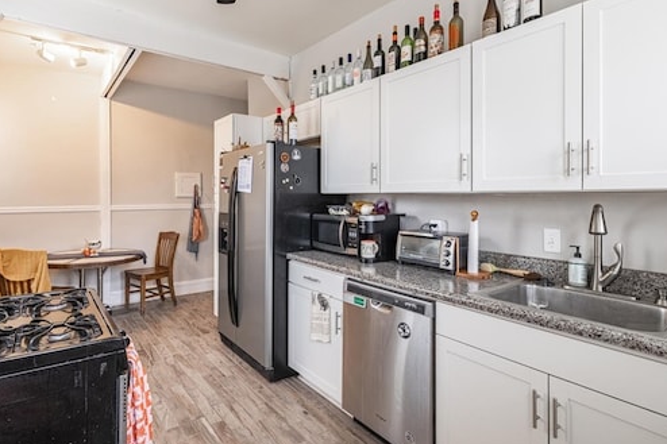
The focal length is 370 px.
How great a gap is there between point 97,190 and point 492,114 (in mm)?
4328

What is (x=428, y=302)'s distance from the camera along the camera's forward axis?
1775mm

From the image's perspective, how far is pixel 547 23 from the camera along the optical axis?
1636 millimetres

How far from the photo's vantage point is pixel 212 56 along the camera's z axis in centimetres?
304

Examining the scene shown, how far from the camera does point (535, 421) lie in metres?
1.46

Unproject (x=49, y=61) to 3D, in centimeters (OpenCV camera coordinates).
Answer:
(-287, -162, 334)

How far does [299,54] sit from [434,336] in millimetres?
2885

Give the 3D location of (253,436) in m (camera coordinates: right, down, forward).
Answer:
(-0.46, 1.18, 2.07)

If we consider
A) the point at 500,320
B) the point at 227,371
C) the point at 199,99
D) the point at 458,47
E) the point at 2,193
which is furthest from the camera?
the point at 199,99

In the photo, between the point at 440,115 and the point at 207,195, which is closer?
the point at 440,115

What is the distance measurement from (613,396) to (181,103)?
4.96 m

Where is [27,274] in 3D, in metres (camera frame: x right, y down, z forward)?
(-2.56, 0.44, 2.86)

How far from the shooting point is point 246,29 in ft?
9.58

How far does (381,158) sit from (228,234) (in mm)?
1360

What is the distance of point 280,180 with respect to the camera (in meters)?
2.63

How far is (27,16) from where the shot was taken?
7.06 feet

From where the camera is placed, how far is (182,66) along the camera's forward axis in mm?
3761

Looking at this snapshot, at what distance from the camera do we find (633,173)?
147 cm

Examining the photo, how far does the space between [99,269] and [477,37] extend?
4.13 meters

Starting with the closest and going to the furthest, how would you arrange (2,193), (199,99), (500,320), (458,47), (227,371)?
(500,320) → (458,47) → (227,371) → (2,193) → (199,99)

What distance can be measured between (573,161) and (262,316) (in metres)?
2.06

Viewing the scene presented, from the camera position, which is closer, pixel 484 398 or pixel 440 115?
pixel 484 398

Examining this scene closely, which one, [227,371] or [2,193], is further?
[2,193]
